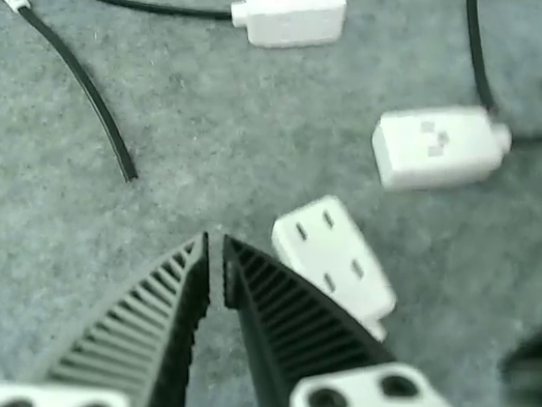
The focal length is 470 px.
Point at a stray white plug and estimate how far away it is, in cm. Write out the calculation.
Pixel: (287, 11)
Edge pixels: (233, 18), (346, 5)
Apparent size = sqrt((346 - 233)**2 + (18 - 5)**2) = 114 px
Physical size ~ 5.8 cm
Distance = focal length * physical size / apparent size = 470 * 5.8 / 114 = 23.9 cm
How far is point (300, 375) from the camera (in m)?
0.082
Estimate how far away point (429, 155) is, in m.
0.200
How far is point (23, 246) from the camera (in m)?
0.202
